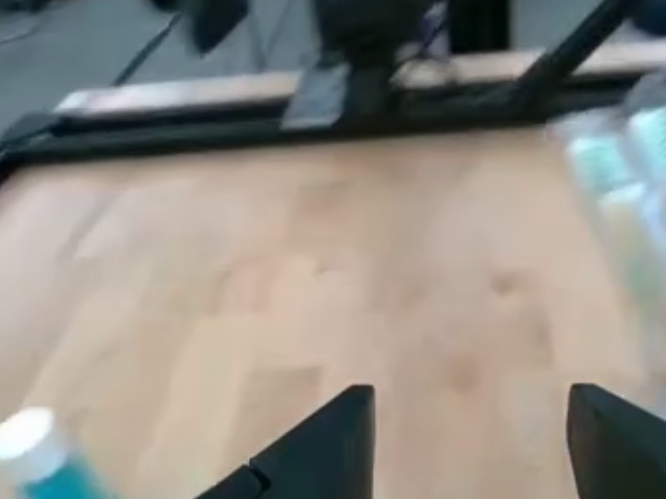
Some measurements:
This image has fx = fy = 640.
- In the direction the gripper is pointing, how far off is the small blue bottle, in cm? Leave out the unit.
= 12.0
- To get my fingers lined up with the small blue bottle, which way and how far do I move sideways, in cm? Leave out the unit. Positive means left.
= +16.3
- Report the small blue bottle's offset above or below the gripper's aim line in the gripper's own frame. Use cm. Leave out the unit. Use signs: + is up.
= -9.1
